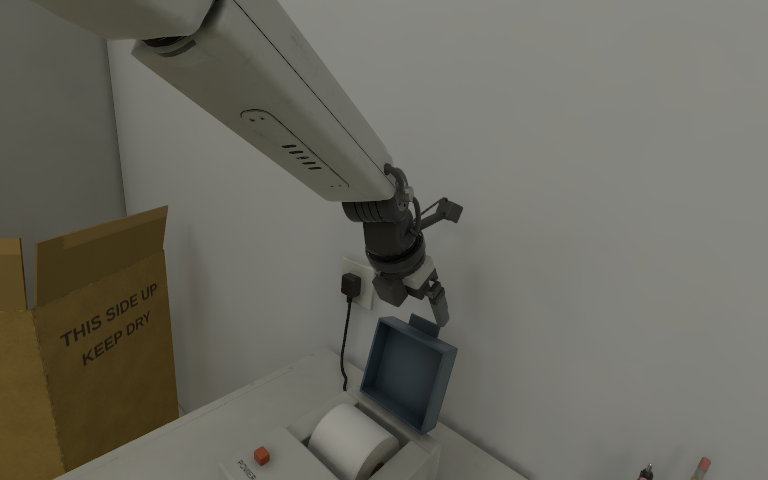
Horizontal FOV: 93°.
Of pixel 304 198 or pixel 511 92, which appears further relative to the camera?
pixel 304 198

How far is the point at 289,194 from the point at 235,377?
2.260 feet

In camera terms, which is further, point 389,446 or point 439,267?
point 439,267

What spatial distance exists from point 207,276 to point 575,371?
3.532 ft

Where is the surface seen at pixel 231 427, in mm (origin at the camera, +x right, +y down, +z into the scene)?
(-234, 287, 564)

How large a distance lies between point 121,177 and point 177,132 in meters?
0.670

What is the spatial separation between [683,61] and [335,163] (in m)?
0.355

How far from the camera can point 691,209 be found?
370 millimetres

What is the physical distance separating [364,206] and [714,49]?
355 millimetres

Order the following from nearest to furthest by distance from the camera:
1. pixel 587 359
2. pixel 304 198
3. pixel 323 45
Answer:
pixel 587 359, pixel 323 45, pixel 304 198

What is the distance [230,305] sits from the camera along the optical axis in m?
1.102

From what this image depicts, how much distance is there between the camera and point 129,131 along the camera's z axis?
144.5cm

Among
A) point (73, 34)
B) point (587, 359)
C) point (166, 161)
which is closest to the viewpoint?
point (587, 359)

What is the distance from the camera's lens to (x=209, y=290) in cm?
118.6

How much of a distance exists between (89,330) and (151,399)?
1.360ft

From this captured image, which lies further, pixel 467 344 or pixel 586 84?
pixel 467 344

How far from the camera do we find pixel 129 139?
1.461 metres

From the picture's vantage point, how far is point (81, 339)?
0.949 meters

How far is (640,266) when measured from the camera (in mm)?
406

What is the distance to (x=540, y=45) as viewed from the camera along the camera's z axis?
1.429 ft

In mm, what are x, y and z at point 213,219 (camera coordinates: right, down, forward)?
(-502, -60, 1083)

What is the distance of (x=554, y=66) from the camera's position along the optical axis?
42.9 cm

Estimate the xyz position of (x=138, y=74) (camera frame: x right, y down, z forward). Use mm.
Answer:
(-858, -578, 1286)
